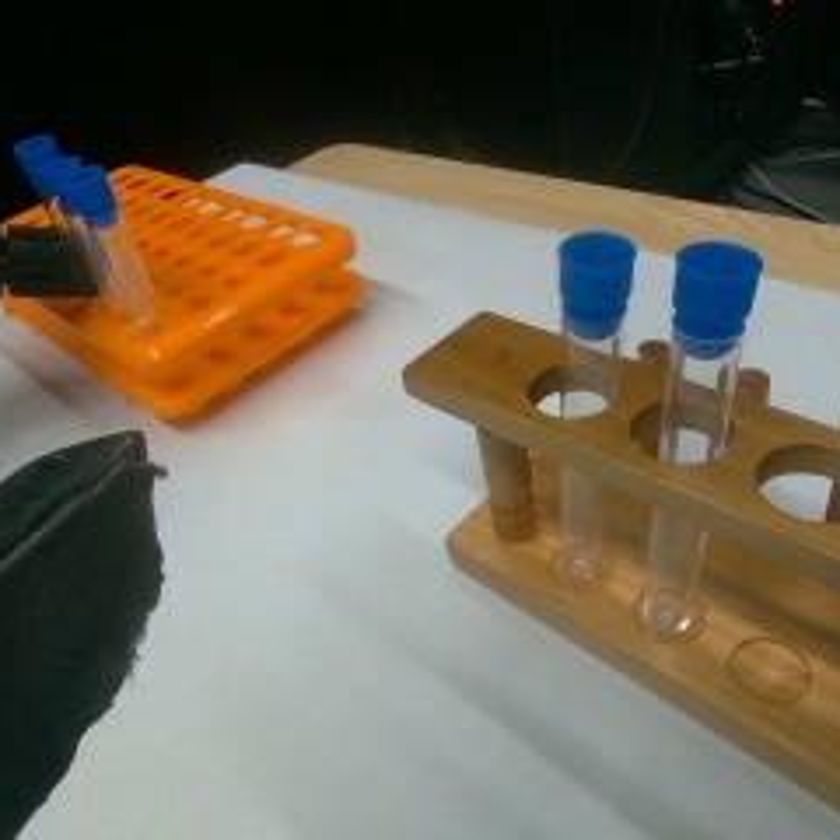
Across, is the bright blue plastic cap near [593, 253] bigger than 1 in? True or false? false
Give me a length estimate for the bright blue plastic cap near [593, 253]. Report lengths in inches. about 0.9 in
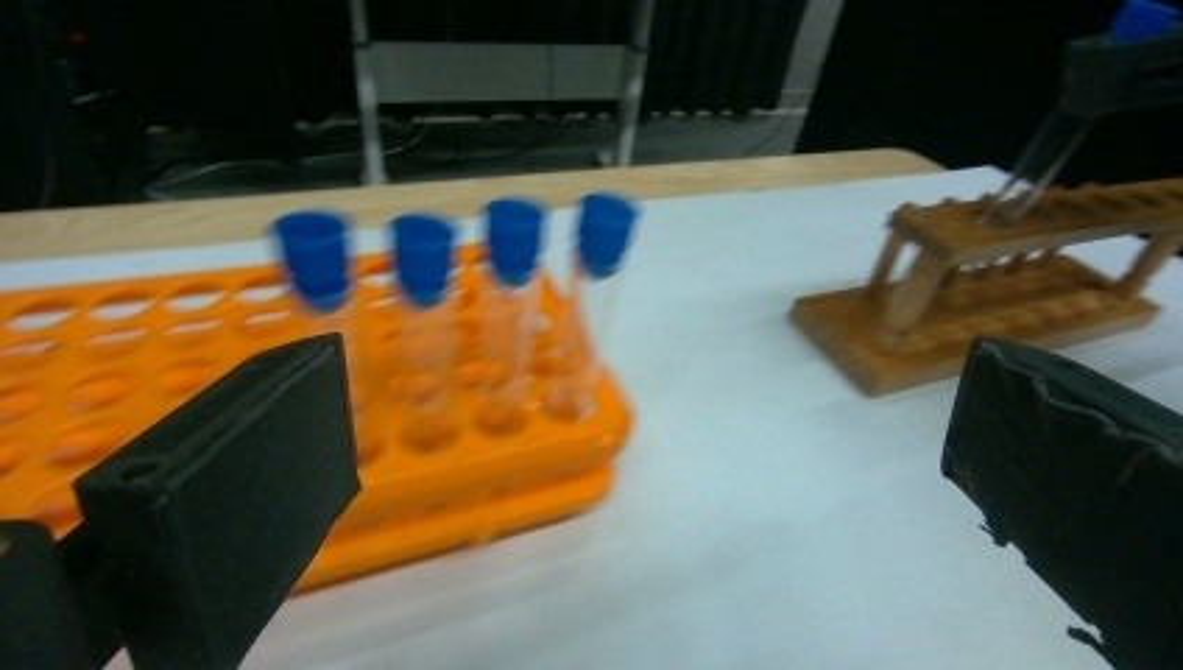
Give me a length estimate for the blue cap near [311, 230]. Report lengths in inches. about 0.8 in
